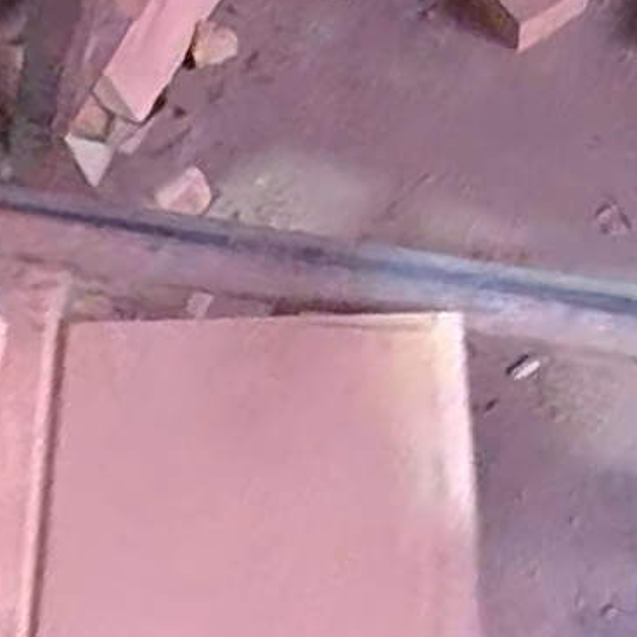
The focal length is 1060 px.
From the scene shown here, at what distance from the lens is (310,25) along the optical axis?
42.21 inches

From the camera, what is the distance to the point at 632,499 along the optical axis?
31.84 inches

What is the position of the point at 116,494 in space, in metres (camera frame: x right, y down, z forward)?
(-0.072, 0.063, 0.401)

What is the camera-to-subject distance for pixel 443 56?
41.06 inches

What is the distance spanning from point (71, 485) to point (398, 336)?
0.432ft

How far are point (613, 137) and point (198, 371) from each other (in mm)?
656

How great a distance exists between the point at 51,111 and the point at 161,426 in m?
0.64

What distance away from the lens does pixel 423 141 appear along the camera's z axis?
3.402ft

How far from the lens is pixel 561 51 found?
99.7 centimetres

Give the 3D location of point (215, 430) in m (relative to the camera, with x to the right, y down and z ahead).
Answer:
(-0.038, 0.042, 0.413)

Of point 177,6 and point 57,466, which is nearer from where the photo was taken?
point 57,466

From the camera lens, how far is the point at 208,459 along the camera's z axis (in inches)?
16.06

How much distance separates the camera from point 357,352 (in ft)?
1.37

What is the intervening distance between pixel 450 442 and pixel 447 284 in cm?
6.5

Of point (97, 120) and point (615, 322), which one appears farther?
point (97, 120)

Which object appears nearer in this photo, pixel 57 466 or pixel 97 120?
pixel 57 466

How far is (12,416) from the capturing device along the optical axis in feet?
1.32

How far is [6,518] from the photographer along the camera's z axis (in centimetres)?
39.2

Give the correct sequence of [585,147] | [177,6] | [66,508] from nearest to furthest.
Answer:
[66,508], [585,147], [177,6]

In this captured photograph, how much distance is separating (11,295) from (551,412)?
0.53m

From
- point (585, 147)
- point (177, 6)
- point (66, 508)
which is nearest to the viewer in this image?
point (66, 508)

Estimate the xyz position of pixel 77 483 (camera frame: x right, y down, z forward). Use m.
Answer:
(-0.086, 0.059, 0.402)

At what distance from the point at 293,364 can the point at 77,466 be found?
0.09m
